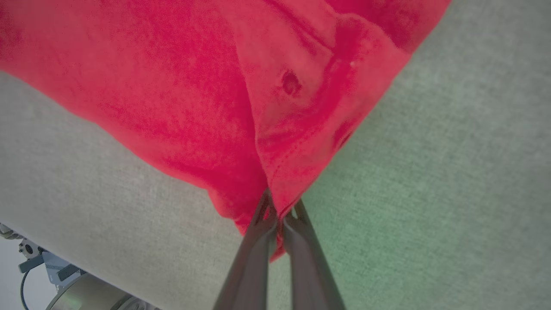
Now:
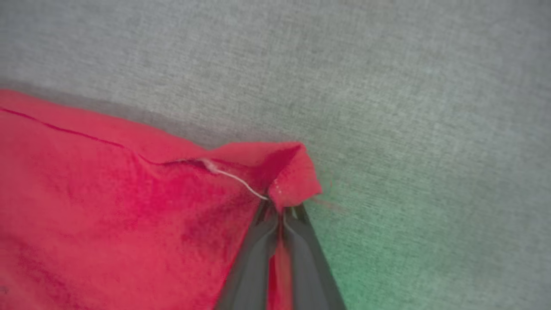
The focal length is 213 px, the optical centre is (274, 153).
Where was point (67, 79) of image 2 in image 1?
out of view
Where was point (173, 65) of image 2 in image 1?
out of view
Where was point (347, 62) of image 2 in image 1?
out of view
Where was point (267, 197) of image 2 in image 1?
moved
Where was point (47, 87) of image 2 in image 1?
out of view
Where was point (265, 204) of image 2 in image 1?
on the gripper
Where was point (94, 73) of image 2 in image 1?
out of view
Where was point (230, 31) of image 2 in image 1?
out of view
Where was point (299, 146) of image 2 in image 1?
moved
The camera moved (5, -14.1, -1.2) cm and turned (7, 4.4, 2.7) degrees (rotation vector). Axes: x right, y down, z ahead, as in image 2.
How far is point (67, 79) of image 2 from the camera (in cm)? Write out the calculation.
Same point in image 1: out of view, so can't triangulate
Estimated depth ≈ 10.3 cm
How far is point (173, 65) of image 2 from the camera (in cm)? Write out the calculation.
Same point in image 1: out of view, so can't triangulate
Estimated depth ≈ 10.1 cm
